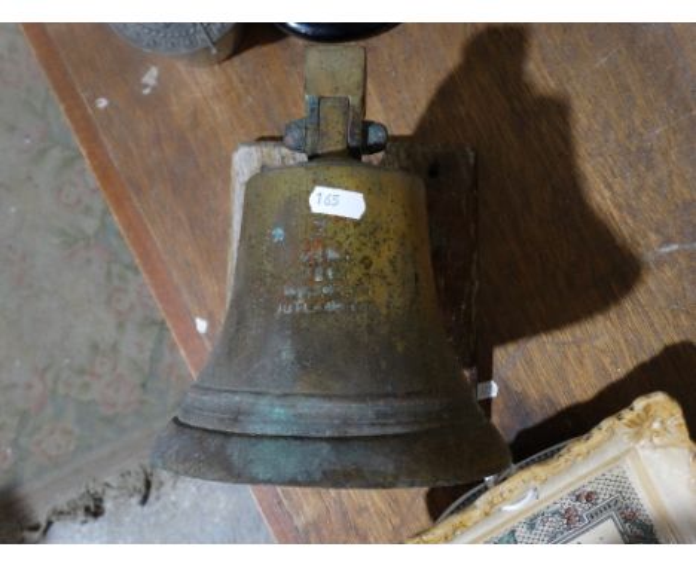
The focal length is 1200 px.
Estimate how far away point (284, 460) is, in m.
0.541
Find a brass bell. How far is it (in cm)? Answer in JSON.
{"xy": [332, 326], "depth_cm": 57.6}
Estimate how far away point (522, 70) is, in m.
0.798
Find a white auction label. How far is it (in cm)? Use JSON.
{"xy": [336, 202], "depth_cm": 58.3}
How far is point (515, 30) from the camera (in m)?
0.799
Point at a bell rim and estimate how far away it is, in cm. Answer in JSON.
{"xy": [335, 457], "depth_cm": 54.2}
